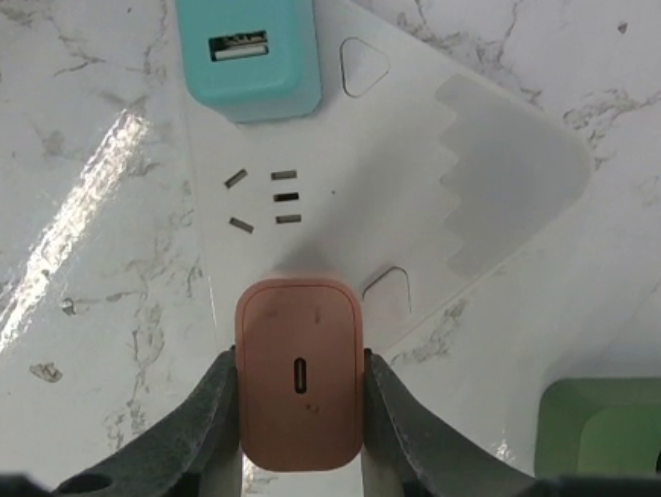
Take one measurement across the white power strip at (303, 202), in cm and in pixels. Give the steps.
True size ~ 11.5 cm
Opposite edges: (209, 278), (468, 70)
Apparent size = sqrt((468 - 209)**2 + (278 - 70)**2) = 332 px
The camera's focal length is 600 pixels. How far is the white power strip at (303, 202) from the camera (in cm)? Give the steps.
Depth = focal length * true size / apparent size = 600 * 11.5 / 332 = 20.8 cm
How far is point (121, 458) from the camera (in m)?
0.09
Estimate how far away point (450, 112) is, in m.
0.21
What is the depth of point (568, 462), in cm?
20.9
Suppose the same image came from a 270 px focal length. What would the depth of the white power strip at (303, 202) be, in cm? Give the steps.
Depth = focal length * true size / apparent size = 270 * 11.5 / 332 = 9.4 cm
